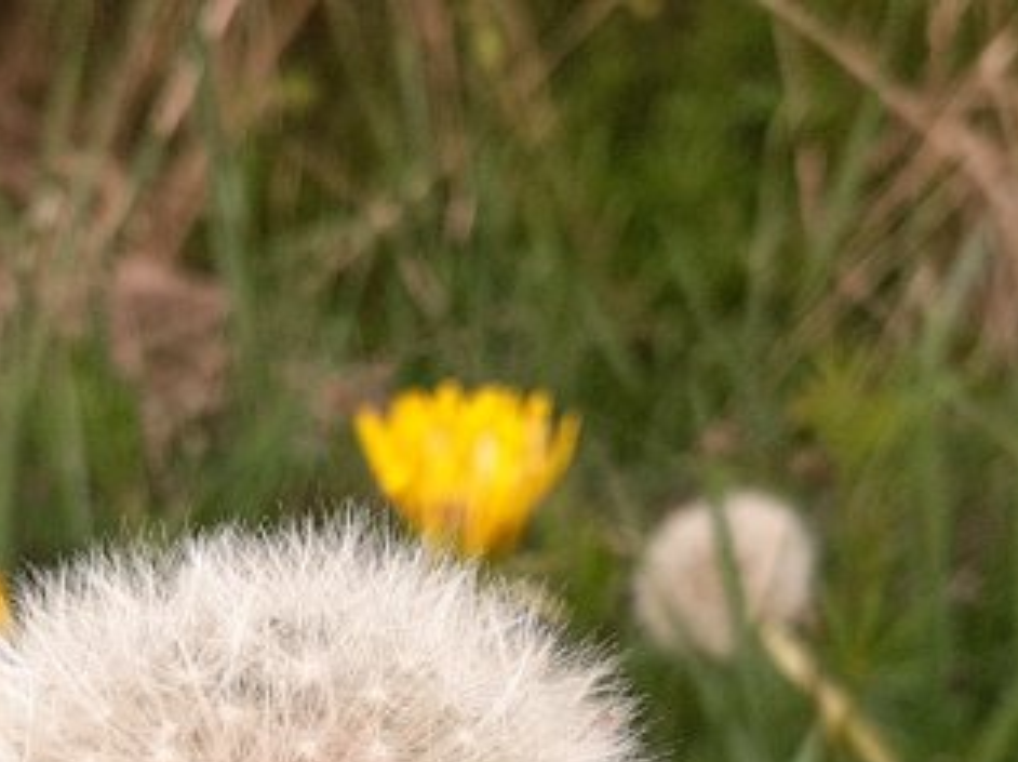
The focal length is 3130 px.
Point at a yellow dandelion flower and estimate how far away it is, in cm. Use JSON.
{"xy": [468, 462], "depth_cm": 47.1}
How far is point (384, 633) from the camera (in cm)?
34.0
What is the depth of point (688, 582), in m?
0.54
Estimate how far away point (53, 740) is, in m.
0.33
